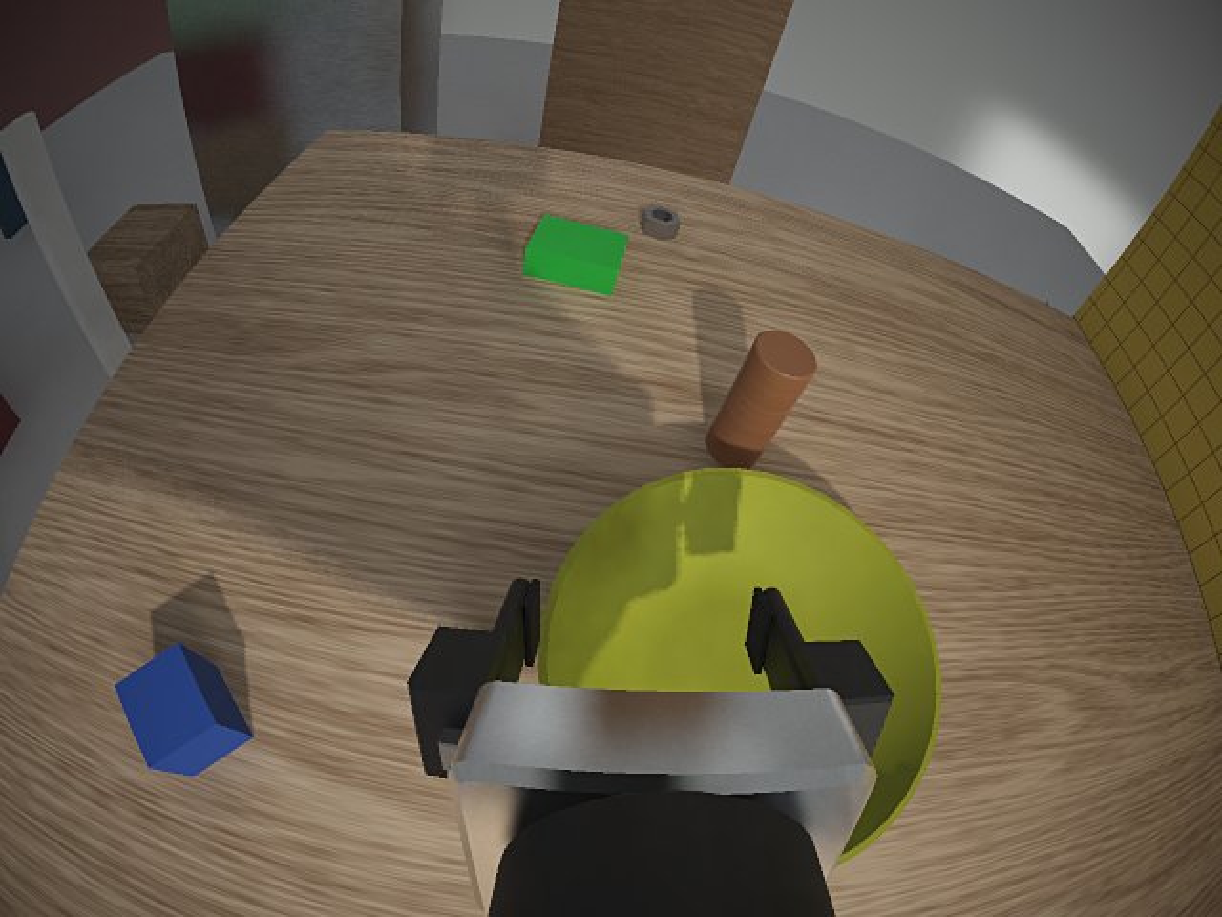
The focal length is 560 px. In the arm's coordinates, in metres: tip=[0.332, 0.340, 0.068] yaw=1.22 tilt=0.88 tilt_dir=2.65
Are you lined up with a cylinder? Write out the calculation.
Cylinder: at (760, 398)
Where the gripper would land if lowered vertically: (616, 653)
Error right in the image ≈ 0.050 m
Error up in the image ≈ 0.100 m
Image right, in the arm's axes = (cos(yaw), sin(yaw)) = (cos(1.22), sin(1.22)) = (0.344, 0.939)
Image up, in the arm's axes = (-sin(yaw), cos(yaw)) = (-0.939, 0.344)
Move = error right * image right + error up * image up = 0.050 * (0.344, 0.939) + 0.100 * (-0.939, 0.344) = (-0.077, 0.081) m
Target = tip + move = (0.332, 0.340) + (-0.077, 0.081) = (0.255, 0.421) m
Length of the move = sqrt((-0.077)^2 + 0.081^2) = 0.112 m
Lined up (within 0.02 m)? 0.112 >= 0.02, so no
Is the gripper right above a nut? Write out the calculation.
Nut: at (659, 228)
Where the gripper would land if lowered vertically: (616, 653)
Error right in the image ≈ 0.017 m
Error up in the image ≈ 0.293 m
Image right, in the arm's axes = (cos(yaw), sin(yaw)) = (cos(1.22), sin(1.22)) = (0.344, 0.939)
Image up, in the arm's axes = (-sin(yaw), cos(yaw)) = (-0.939, 0.344)
Move = error right * image right + error up * image up = 0.017 * (0.344, 0.939) + 0.293 * (-0.939, 0.344) = (-0.269, 0.117) m
Target = tip + move = (0.332, 0.340) + (-0.269, 0.117) = (0.063, 0.457) m
Length of the move = sqrt((-0.269)^2 + 0.117^2) = 0.293 m
Lined up (within 0.02 m)? 0.293 >= 0.02, so no
